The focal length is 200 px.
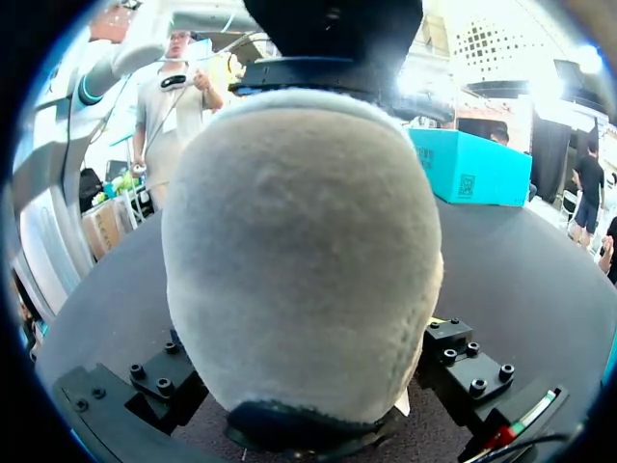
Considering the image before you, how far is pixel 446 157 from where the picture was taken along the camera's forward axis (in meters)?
0.32

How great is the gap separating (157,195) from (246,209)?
3.771 ft

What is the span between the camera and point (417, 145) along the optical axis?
419 millimetres

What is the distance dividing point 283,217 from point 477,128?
625.3 cm

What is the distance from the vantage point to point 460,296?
137 millimetres

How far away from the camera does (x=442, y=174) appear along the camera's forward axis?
13.47 inches

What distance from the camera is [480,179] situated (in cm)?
30.5

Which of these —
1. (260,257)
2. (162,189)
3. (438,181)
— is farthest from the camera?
(162,189)

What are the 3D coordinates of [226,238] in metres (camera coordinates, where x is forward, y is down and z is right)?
(0.039, 0.000, -0.020)

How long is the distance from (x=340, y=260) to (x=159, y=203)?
1171 mm

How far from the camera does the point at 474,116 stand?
12.003 feet

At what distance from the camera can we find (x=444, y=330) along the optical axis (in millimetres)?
65

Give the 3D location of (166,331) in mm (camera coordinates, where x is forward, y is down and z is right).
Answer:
(111, 74, -123)

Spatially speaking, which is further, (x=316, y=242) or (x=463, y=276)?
(x=463, y=276)

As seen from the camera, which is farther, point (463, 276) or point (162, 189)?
point (162, 189)

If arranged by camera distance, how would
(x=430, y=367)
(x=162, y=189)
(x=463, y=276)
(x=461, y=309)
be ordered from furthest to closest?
(x=162, y=189)
(x=463, y=276)
(x=461, y=309)
(x=430, y=367)

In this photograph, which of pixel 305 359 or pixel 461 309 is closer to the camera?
pixel 305 359

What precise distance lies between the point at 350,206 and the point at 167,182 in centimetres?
109.2

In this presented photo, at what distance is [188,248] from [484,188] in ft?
1.54

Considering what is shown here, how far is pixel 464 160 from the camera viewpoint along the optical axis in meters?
0.29

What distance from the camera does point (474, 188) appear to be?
314 mm

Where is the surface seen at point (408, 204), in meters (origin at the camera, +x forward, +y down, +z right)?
(0.042, -0.007, 0.019)

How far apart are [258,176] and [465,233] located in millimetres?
282
